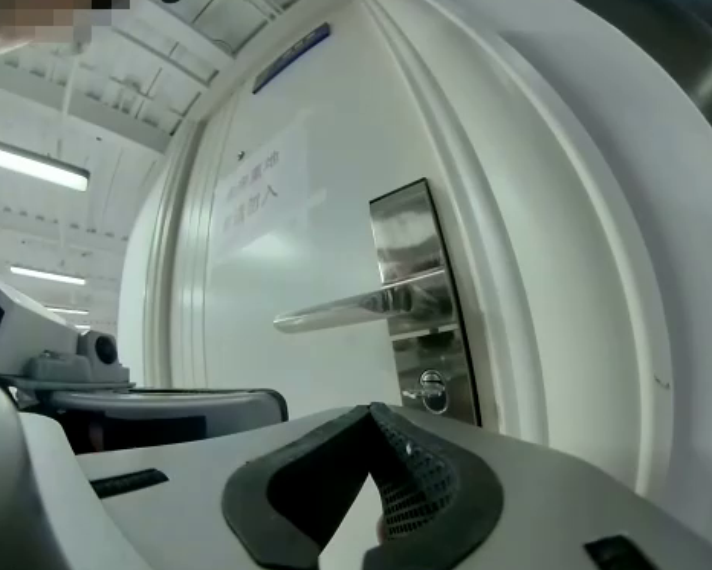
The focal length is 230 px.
Out of the spot at (475,393) and the spot at (280,245), which is closer in?
Answer: The spot at (475,393).
What's the depth to the spot at (194,153)? Measure in m.
Answer: 0.764 m.
Quick sanity check: the spot at (534,184) more than 0.3 m out from the camera? Answer yes or no.
Answer: No.
How far back from the lens is the spot at (152,236)? Measure in m.
Answer: 0.661 m.
quick q: the spot at (504,115) under 0.092 m from the cam? Answer yes or no.
Answer: No.
